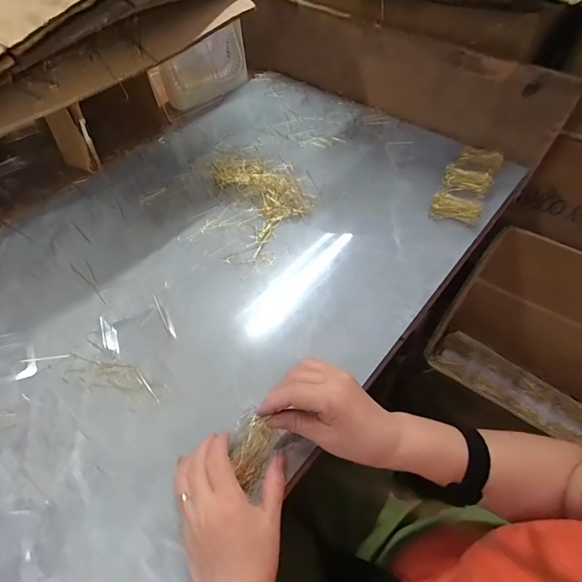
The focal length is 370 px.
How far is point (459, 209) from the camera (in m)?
0.538
